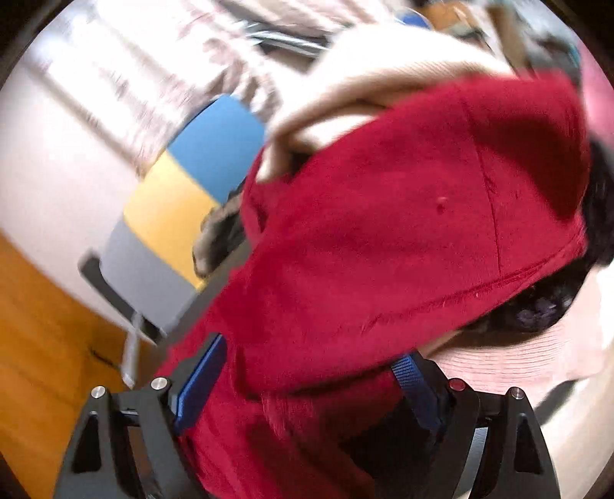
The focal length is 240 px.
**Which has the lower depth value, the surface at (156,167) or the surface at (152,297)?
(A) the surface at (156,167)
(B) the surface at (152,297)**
(A) the surface at (156,167)

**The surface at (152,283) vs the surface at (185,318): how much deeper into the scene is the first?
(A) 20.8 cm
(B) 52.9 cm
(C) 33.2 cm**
(B) 52.9 cm

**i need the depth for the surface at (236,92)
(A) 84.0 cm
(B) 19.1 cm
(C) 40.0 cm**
(A) 84.0 cm

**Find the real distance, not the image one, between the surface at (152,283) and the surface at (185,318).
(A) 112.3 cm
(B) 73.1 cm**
(B) 73.1 cm

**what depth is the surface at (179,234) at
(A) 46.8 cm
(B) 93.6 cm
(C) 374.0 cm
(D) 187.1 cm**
(B) 93.6 cm

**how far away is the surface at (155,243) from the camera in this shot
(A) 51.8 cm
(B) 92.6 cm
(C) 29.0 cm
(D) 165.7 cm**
(B) 92.6 cm

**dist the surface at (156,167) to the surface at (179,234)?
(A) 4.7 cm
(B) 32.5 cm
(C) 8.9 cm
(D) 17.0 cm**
(B) 32.5 cm

